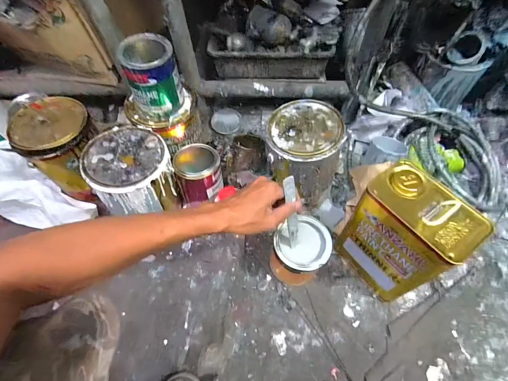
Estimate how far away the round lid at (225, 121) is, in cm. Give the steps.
Endpoints: (210, 121), (241, 121)
Actual span ≈ 10.0 cm
Apparent span = 241 − 210 = 31 px
Focal length ≈ 280 px
Depth = focal length × actual span / apparent span = 280 × 10.0 / 31 = 90.3 cm
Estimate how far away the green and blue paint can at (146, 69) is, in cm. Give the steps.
Endpoints: (140, 32), (161, 116)
Actual span ≈ 18.0 cm
Apparent span = √((161 − 140)² + (116 − 32)²) = 87 px
Depth = focal length × actual span / apparent span = 280 × 18.0 / 87 = 57.9 cm
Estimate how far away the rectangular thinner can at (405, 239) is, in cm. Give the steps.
Endpoints: (361, 277), (449, 189)
Actual span ≈ 23.4 cm
Apparent span = √((449 − 361)² + (277 − 189)²) = 124 px
Depth = focal length × actual span / apparent span = 280 × 23.4 / 124 = 52.8 cm
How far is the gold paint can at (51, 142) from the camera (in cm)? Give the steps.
Endpoints: (67, 97), (68, 196)
Actual span ≈ 23.6 cm
Apparent span = √((68 − 67)² + (196 − 97)²) = 99 px
Depth = focal length × actual span / apparent span = 280 × 23.6 / 99 = 66.7 cm
